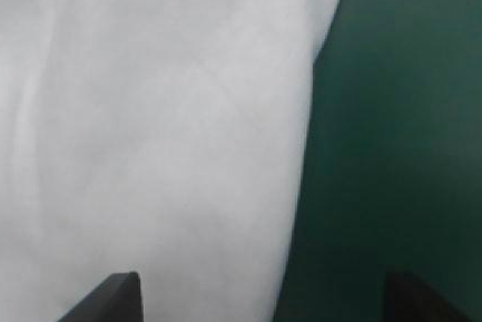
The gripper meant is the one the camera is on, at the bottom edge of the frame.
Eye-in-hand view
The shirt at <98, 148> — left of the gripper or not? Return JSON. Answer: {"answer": true}
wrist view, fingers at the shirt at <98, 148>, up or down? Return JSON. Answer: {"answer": "up"}
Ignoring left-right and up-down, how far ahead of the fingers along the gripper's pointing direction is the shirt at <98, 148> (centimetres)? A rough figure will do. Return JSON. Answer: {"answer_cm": 5}
